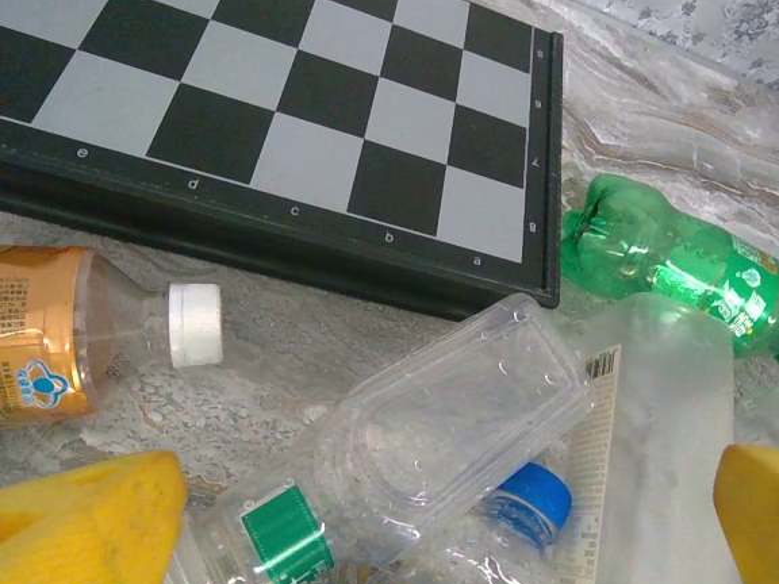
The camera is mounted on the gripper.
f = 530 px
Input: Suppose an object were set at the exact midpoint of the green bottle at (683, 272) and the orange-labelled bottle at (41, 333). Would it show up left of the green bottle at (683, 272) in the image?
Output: Yes
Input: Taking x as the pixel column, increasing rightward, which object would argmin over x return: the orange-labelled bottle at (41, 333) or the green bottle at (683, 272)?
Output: The orange-labelled bottle
